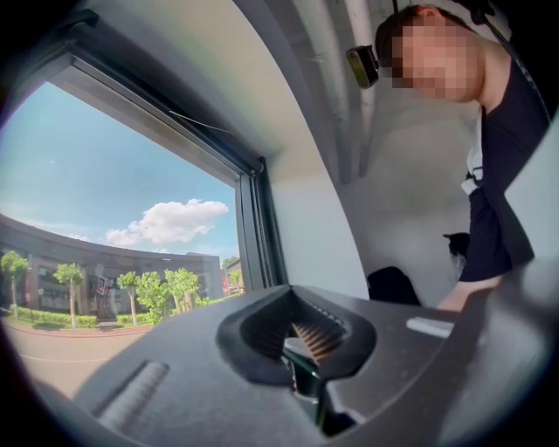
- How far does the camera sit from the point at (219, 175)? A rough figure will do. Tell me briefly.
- Roughly 51 cm from the viewpoint.
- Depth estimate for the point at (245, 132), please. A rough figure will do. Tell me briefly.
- Roughly 45 cm from the viewpoint.
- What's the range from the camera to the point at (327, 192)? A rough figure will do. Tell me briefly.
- Close to 44 cm.
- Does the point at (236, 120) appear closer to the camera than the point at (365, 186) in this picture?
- yes
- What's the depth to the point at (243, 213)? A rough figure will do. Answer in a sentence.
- It's roughly 49 cm from the lens.
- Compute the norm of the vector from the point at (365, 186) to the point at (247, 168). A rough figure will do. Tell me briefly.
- About 124 cm apart.
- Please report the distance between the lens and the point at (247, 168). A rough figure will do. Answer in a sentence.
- The depth is 49 cm.
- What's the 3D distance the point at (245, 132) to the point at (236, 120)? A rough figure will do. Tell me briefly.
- roughly 6 cm
